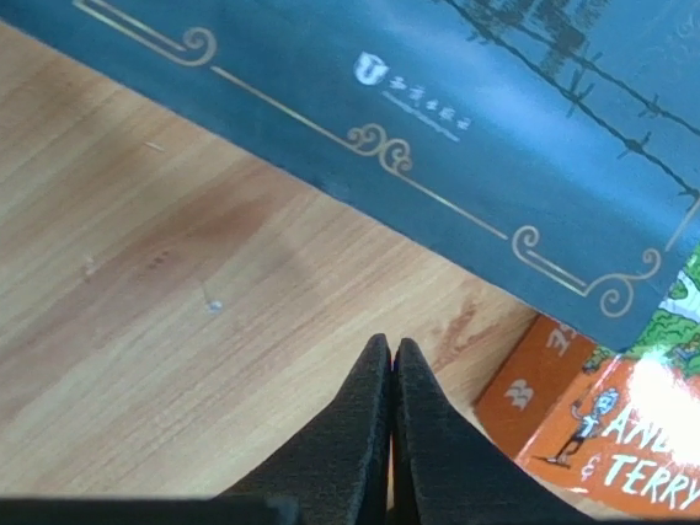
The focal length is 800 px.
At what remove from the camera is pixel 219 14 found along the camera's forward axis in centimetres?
12.6

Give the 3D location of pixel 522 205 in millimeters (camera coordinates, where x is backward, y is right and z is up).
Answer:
(-153, 34, 11)

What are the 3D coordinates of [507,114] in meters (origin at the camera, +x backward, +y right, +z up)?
(-0.145, 0.029, 0.027)

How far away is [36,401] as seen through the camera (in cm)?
16.6

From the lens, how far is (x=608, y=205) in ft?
0.52

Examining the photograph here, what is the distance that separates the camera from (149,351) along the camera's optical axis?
169 millimetres

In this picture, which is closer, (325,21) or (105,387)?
(325,21)

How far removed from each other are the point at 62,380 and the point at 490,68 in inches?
4.12

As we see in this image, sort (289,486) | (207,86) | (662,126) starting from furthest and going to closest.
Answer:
1. (662,126)
2. (207,86)
3. (289,486)

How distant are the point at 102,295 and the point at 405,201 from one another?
6.3 centimetres

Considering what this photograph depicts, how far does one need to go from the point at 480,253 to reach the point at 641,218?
35 millimetres

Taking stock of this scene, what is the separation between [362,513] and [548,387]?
0.395 ft

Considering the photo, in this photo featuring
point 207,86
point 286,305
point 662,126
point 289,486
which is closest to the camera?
point 289,486

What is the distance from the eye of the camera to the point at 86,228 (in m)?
0.15

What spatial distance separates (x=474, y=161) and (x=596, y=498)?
0.10m

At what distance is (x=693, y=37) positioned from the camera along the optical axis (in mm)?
147

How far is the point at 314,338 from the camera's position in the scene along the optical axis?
18.1 centimetres

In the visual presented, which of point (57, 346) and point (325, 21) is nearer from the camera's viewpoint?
point (325, 21)

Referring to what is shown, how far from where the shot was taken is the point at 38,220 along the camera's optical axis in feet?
0.49

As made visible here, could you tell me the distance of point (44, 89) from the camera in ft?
0.46

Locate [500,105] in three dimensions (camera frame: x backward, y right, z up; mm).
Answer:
(-144, 28, 29)

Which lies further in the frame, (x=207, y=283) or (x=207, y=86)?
(x=207, y=283)

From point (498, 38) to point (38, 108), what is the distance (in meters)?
0.08
